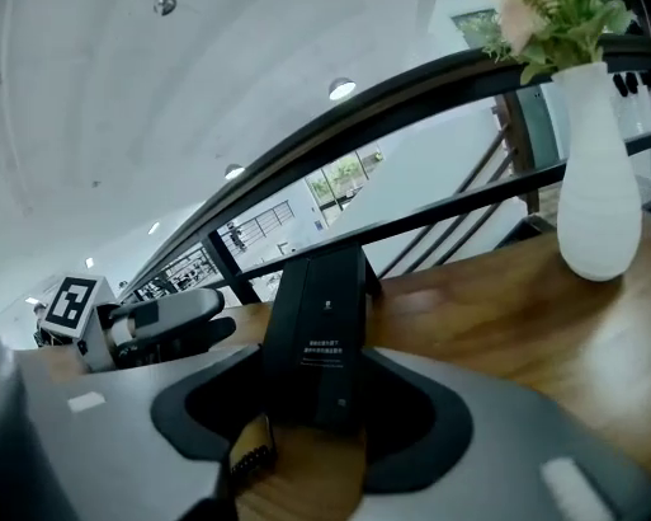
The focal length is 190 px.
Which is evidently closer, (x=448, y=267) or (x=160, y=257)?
(x=448, y=267)

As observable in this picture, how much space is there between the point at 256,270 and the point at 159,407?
1.979 feet

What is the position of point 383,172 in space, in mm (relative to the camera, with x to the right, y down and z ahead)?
(588, -873, 1777)

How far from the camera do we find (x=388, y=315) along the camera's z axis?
302 millimetres

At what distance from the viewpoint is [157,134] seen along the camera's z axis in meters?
2.693

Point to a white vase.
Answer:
(599, 189)

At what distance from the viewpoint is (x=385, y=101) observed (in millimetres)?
276

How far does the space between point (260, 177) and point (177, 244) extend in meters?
0.561

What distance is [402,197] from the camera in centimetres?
170.6

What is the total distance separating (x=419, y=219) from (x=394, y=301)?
192 millimetres

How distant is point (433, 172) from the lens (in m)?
1.614

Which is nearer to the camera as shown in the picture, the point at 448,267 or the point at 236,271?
the point at 448,267

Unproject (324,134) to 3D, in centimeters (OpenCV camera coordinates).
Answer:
(0.0, -24.9, 33.7)

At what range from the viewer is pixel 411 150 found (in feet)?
5.519

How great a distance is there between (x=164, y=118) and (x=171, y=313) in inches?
192.53

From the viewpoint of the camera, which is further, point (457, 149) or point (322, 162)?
point (457, 149)

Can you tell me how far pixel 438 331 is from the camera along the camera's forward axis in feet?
0.749

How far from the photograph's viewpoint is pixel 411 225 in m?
0.402
